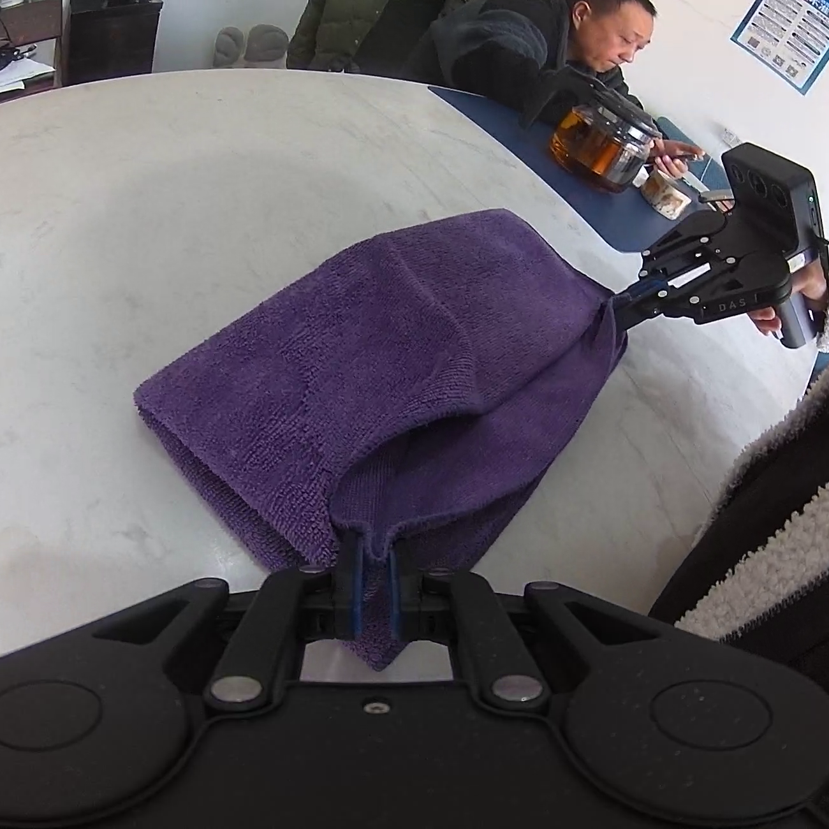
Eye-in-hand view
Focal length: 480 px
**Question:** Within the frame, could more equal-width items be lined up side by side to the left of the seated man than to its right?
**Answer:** yes

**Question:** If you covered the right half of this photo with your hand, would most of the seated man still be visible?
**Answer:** no

